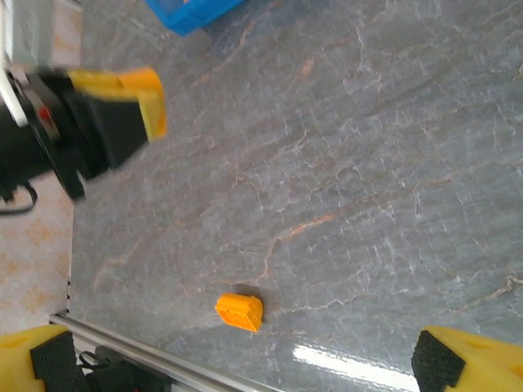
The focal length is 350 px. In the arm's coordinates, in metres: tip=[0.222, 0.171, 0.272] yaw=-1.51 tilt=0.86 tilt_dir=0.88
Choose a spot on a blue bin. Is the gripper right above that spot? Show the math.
Blue bin: at (182, 17)
Going straight down, the gripper lands at: (444, 274)
Error right in the picture ≈ -0.264 m
Error up in the picture ≈ 0.309 m
Picture right, in the arm's axes = (cos(yaw), sin(yaw)) = (cos(-1.51), sin(-1.51)) = (0.061, -0.998)
Picture up, in the arm's axes = (-sin(yaw), cos(yaw)) = (0.998, 0.061)
Move = error right × picture right + error up × picture up = -0.264 × (0.061, -0.998) + 0.309 × (0.998, 0.061) = (0.292, 0.282) m
New position = tip + move = (0.222, 0.171) + (0.292, 0.282) = (0.514, 0.453) m
Distance to move = √(0.292² + 0.282²) = 0.406 m
Lined up (within 0.02 m)? 0.406 ≥ 0.02, so no
